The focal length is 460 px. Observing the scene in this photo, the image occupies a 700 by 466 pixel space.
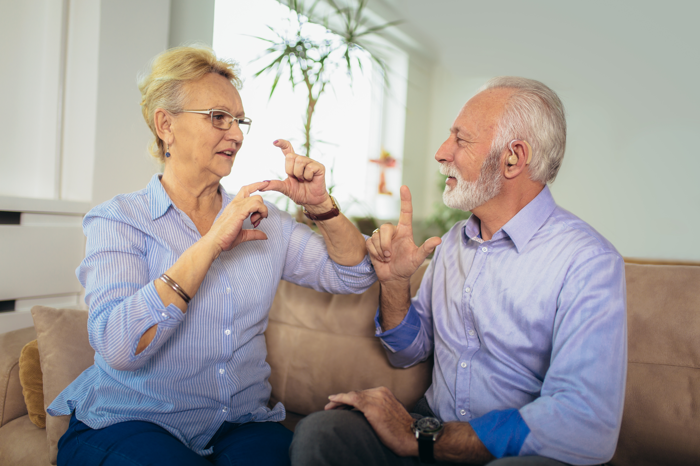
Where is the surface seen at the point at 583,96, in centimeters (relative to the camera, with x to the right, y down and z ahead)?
(234, -137, 456)

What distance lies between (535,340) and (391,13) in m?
4.89

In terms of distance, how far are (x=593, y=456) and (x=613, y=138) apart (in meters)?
4.28

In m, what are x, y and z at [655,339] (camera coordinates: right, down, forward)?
(0.86, 0.30, 1.28)

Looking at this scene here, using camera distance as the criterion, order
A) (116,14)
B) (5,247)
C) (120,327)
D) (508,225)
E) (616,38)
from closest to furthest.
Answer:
(120,327)
(508,225)
(5,247)
(116,14)
(616,38)

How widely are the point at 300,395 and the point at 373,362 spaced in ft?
0.96

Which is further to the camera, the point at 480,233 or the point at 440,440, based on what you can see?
the point at 480,233

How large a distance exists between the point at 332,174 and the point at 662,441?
11.9 feet

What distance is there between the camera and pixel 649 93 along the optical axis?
13.8ft

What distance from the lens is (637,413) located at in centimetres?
125

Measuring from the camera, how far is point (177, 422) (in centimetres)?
116

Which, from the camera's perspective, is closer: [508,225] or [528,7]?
[508,225]

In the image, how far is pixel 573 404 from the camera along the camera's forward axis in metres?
0.94

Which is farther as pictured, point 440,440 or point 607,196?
point 607,196

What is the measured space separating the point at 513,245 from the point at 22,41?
2.24 meters

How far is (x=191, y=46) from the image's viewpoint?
141cm

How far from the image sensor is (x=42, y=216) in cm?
195

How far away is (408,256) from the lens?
1.27 meters

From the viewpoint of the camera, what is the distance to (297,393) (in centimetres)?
161

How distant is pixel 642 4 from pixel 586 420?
4.70 meters

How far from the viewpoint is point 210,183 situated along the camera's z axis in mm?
1366

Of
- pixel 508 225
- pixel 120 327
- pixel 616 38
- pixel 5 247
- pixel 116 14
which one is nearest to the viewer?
pixel 120 327

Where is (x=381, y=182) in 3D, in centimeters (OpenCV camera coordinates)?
(36, -59, 529)
